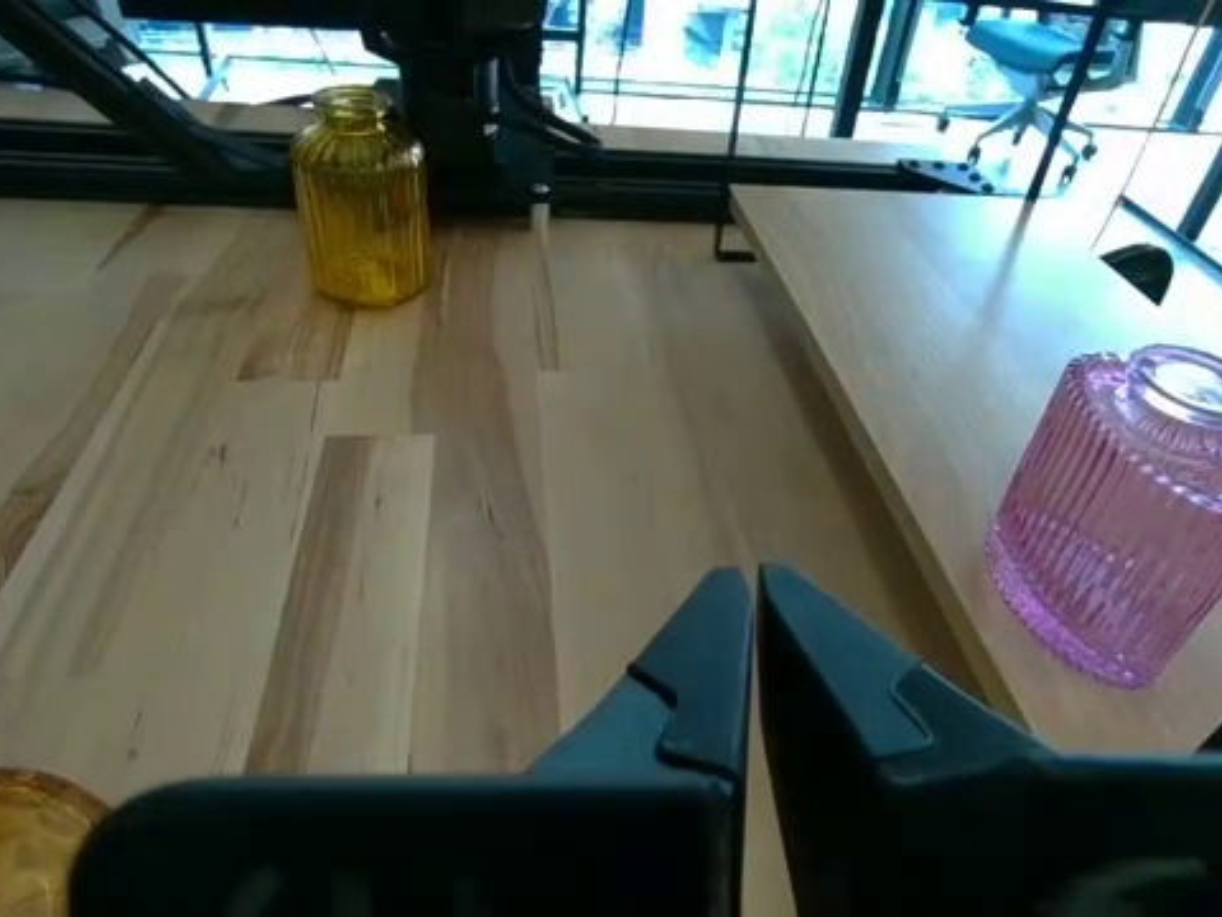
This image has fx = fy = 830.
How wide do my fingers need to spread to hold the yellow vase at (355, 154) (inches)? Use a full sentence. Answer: The yellow vase at (355, 154) is roughly 2.3 inches across.
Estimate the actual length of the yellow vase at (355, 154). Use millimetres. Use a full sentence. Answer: The true length of the yellow vase at (355, 154), not its pixel size, is 100 millimetres.
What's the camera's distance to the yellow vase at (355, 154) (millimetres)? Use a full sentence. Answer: The camera sees the yellow vase at (355, 154) at a depth of 378 millimetres.
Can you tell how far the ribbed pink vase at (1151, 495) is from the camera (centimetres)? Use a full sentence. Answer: The camera sees the ribbed pink vase at (1151, 495) at a depth of 19.9 centimetres.
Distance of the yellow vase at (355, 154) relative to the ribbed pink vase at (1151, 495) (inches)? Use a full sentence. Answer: The yellow vase at (355, 154) lies at a distance from the ribbed pink vase at (1151, 495) of about 13.8 inches.
